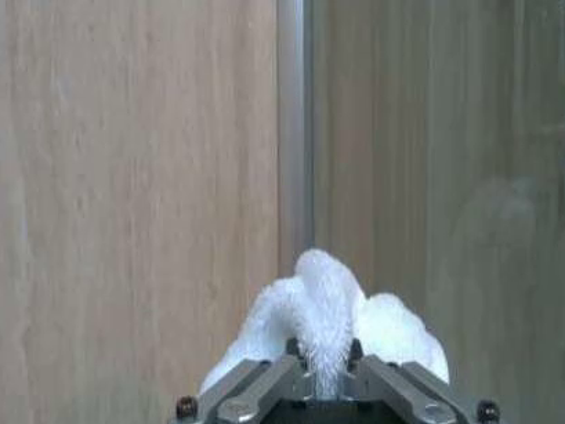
From the surface at (431, 272) to the surface at (531, 89) it is 19.5 cm.
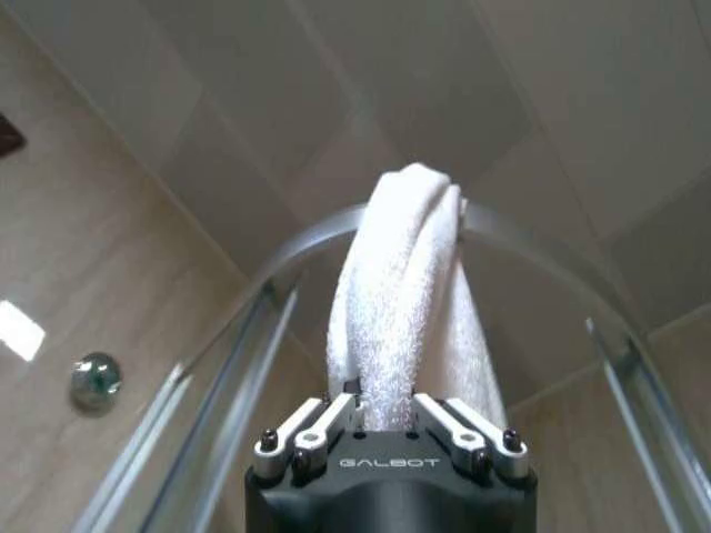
From the surface at (608, 198) to the surface at (417, 62) it is 53.3 cm.
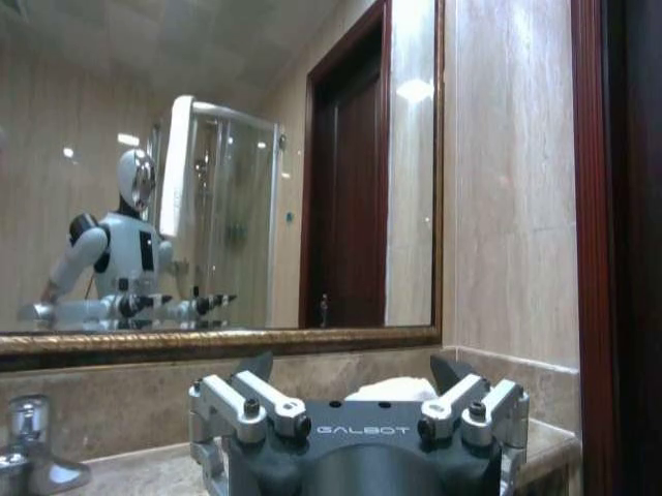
From the surface at (51, 347) to the surface at (358, 96) it is 144.1 cm.
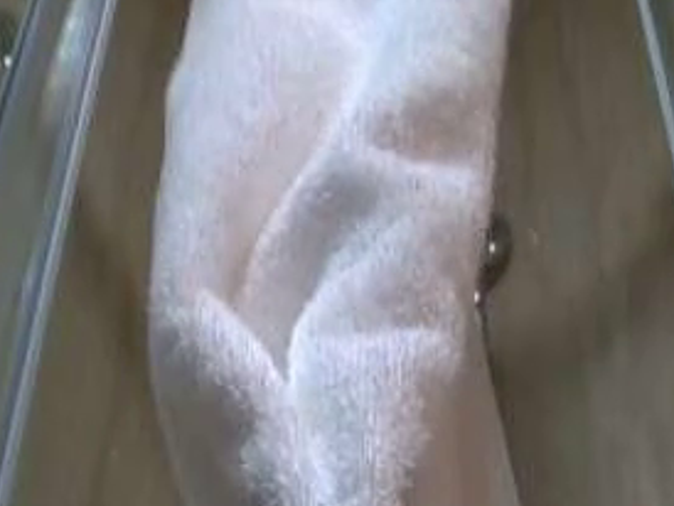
From the surface at (535, 89) to the surface at (535, 428) it is 52.6 cm.
